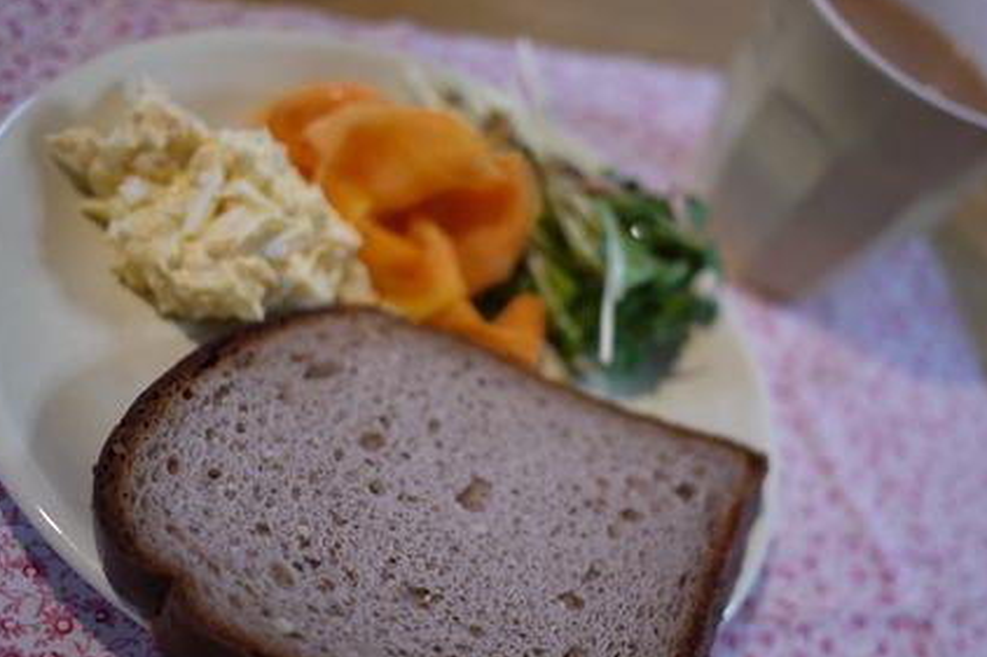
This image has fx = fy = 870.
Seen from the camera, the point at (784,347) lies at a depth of 26 centimeters.
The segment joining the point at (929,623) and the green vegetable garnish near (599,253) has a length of 12 centimeters.
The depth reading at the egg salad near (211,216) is 17 centimeters.
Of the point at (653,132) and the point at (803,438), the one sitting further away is the point at (653,132).
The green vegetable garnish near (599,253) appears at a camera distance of 22 centimeters.
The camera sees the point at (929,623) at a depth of 22 centimeters.
